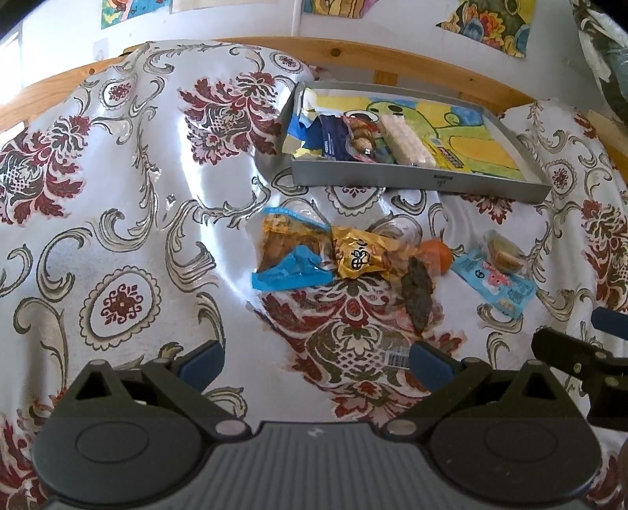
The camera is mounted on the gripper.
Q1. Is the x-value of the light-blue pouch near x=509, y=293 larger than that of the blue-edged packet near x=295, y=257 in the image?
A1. yes

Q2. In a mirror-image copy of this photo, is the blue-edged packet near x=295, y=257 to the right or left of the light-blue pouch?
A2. right

